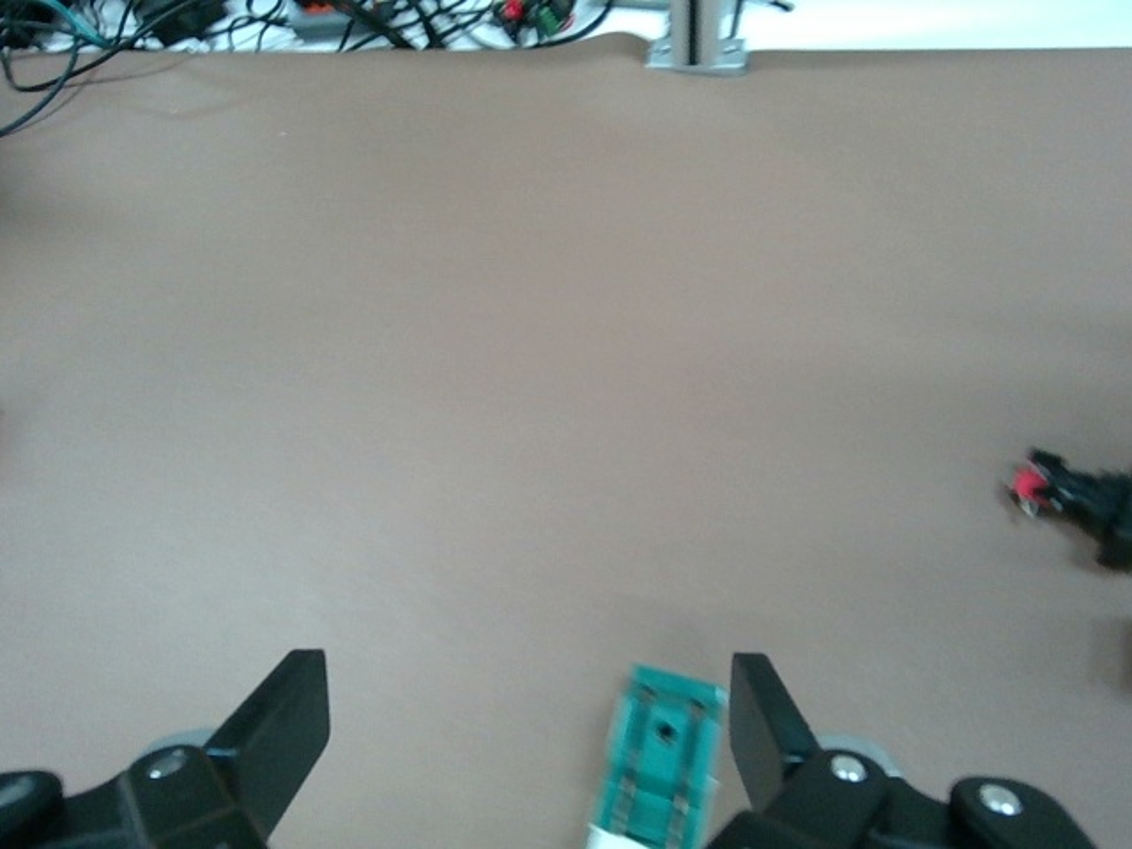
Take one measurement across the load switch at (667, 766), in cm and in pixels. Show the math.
Actual size ≈ 4.3 cm
Opposite edges: (608, 754), (713, 776)
Size in the image = √((713 - 608)² + (776 - 754)²) = 107 px
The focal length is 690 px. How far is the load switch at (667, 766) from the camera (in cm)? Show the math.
Distance from the camera = focal length × actual size / size in the image = 690 × 4.3 / 107 = 27.7 cm
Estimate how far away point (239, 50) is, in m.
0.70
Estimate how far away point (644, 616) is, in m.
0.35
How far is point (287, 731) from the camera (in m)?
0.13
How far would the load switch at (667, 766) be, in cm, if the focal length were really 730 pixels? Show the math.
Distance from the camera = focal length × actual size / size in the image = 730 × 4.3 / 107 = 29.3 cm
